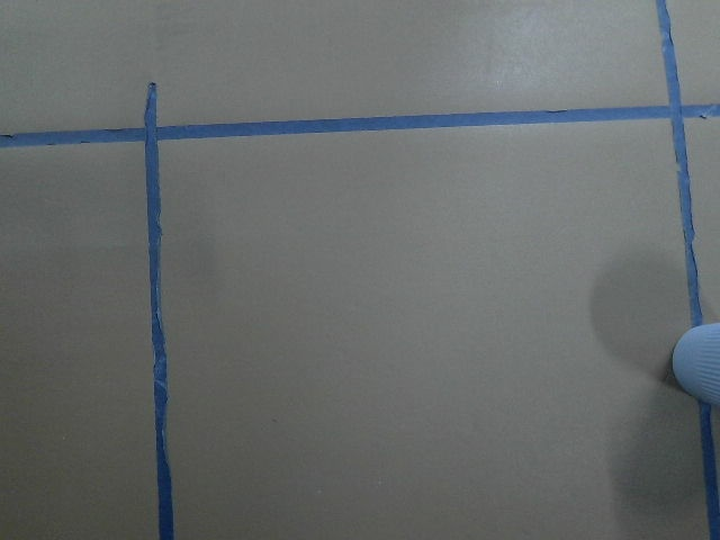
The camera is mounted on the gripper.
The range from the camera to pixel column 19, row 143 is 15 inches.
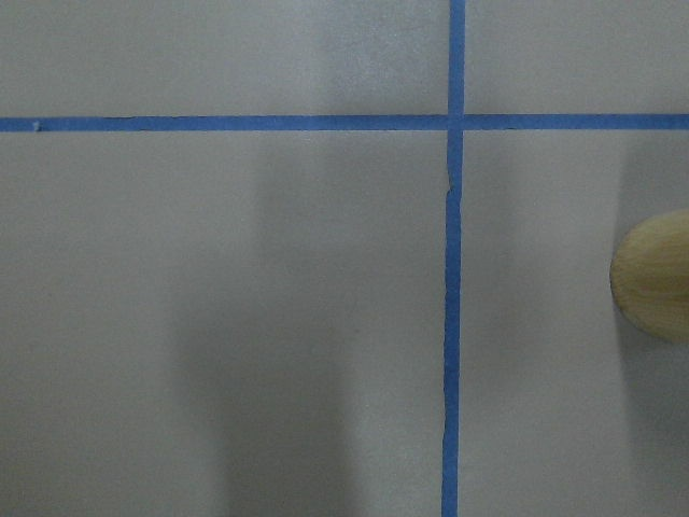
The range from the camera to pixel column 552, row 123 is 13 inches.
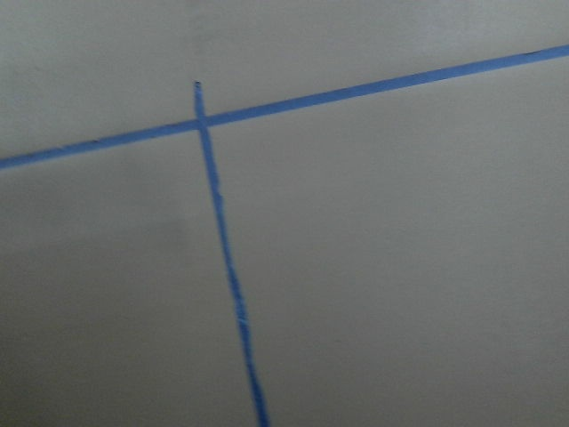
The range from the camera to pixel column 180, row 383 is 14 inches.
